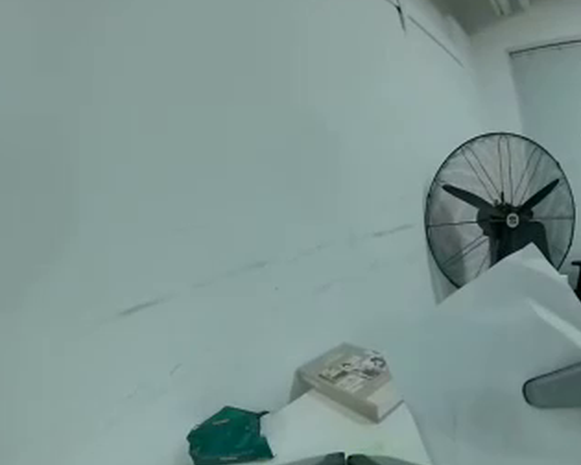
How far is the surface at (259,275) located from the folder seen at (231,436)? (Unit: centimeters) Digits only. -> 34.2
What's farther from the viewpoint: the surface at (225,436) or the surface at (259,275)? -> surface at (259,275)
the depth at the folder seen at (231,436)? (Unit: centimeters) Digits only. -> 40.0
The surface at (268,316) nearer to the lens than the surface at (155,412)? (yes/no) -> no
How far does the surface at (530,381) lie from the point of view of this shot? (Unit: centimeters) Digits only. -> 15.5
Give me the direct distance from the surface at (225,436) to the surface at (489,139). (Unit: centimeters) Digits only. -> 145.0
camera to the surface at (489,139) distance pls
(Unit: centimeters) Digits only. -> 108.3
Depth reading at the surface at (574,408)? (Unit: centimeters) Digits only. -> 11.8
